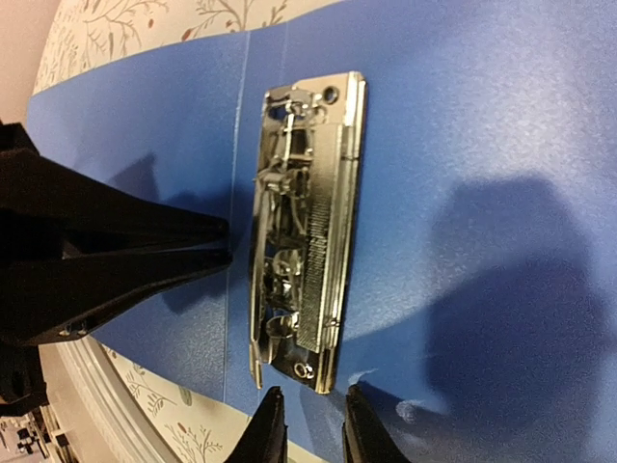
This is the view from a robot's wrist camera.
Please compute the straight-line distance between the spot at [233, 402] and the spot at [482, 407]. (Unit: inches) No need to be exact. 4 inches
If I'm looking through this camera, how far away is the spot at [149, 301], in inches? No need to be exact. 6 inches
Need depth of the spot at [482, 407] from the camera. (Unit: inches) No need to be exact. 3 inches
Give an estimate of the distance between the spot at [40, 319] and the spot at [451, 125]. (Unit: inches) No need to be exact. 5 inches
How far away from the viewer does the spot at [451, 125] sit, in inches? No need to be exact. 3 inches
